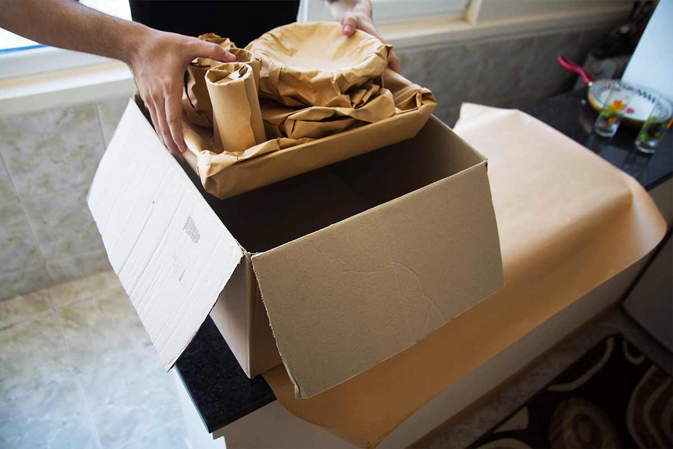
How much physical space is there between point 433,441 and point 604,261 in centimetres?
71

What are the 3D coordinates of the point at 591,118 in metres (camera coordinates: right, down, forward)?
(0.76, -0.32, 1.48)

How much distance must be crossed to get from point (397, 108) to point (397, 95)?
0.04 metres

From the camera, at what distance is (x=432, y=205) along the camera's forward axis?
2.14 feet

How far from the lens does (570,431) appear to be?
4.87ft

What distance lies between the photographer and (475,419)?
1493 millimetres

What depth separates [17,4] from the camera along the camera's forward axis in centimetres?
70

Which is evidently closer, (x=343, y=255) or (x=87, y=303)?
(x=343, y=255)

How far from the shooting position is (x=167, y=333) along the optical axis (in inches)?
23.9

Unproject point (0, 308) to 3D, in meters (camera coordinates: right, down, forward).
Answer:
(-1.10, 0.27, 1.62)

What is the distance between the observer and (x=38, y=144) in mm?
1377

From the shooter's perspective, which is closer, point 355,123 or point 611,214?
point 355,123

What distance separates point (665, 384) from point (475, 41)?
138cm

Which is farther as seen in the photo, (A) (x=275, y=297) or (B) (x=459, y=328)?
(B) (x=459, y=328)

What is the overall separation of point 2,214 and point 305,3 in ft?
3.64

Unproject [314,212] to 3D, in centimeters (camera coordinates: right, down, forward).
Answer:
(-4, -2, 94)

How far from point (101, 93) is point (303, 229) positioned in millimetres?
838

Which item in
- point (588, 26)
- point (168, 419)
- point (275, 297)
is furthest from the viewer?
point (588, 26)

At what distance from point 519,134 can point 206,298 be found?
100cm

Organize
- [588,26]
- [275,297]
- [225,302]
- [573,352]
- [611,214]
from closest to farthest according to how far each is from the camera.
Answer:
1. [275,297]
2. [225,302]
3. [611,214]
4. [573,352]
5. [588,26]

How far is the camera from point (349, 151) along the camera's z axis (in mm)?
696

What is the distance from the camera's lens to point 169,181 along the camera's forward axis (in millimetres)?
627

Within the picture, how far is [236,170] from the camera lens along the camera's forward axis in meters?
0.60
